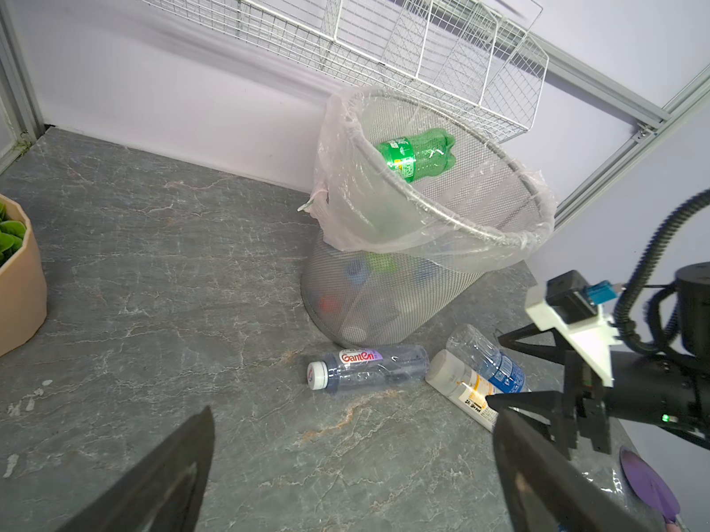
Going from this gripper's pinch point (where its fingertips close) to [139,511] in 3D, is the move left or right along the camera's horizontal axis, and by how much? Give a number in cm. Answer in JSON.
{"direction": "left", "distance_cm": 4.3}

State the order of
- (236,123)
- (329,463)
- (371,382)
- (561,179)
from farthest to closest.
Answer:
(561,179), (236,123), (371,382), (329,463)

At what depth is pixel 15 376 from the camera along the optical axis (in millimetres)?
298

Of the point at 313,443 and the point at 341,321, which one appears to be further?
the point at 341,321

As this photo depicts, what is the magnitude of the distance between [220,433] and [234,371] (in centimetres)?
6.9

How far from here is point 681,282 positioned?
0.785 feet

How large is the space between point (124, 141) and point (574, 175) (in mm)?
1026

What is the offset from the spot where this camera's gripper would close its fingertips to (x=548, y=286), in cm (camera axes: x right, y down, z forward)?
(17.8, -3.2, 18.2)

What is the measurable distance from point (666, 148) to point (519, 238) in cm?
71.3

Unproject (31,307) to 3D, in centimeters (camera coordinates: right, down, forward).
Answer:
(-33.1, 4.0, 29.5)

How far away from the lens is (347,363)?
1.301 feet

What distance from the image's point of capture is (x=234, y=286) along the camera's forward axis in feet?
1.51

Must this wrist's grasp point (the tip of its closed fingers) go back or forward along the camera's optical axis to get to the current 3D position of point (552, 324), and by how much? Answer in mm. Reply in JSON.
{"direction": "forward", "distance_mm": 179}

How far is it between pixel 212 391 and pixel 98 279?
0.21 meters

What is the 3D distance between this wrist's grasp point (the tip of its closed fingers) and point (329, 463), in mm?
326

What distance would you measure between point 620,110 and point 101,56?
0.99m

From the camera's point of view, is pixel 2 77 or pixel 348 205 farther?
pixel 2 77

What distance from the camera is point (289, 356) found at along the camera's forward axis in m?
0.43

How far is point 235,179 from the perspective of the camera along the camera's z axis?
0.60 m

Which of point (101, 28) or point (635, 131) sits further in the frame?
point (635, 131)

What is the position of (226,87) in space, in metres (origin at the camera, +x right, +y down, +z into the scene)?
(-0.228, -0.294, 0.515)

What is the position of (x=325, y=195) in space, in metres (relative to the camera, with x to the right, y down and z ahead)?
(-0.034, -0.077, 0.346)

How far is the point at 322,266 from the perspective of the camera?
0.41 metres

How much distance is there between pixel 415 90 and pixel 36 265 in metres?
0.48

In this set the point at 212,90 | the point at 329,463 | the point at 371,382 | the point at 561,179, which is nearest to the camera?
the point at 329,463

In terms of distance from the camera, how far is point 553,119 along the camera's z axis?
2.157 ft

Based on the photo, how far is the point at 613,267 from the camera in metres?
0.75
